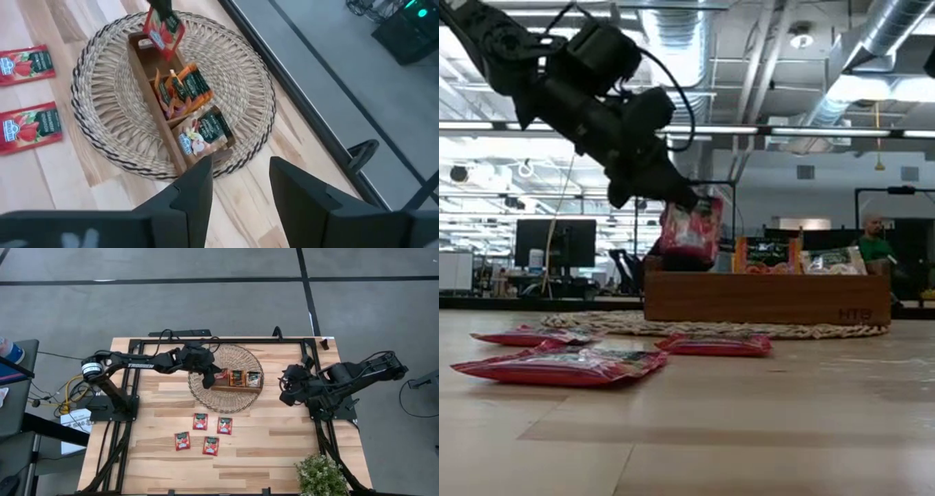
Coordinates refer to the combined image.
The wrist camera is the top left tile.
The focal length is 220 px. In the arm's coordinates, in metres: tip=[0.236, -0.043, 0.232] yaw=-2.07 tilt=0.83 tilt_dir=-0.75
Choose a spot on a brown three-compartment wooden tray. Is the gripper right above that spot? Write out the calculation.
Brown three-compartment wooden tray: at (179, 161)
Spot straight below the gripper: (182, 207)
Error right in the image ≈ -0.012 m
Error up in the image ≈ 0.055 m
Image right, in the arm's axes = (cos(yaw), sin(yaw)) = (cos(-2.07), sin(-2.07)) = (-0.479, -0.878)
Image up, in the arm's axes = (-sin(yaw), cos(yaw)) = (0.878, -0.479)
Move = error right × image right + error up × image up = -0.012 × (-0.479, -0.878) + 0.055 × (0.878, -0.479) = (0.054, -0.016) m
New position = tip + move = (0.236, -0.043) + (0.054, -0.016) = (0.290, -0.059) m
Distance to move = √(0.054² + (-0.016)²) = 0.056 m
Lined up (within 0.02 m)? 0.056 ≥ 0.02, so no
